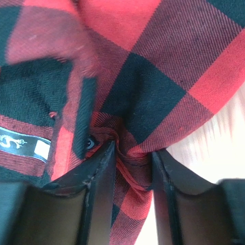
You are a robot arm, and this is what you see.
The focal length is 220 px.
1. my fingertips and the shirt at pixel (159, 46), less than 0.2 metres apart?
Yes
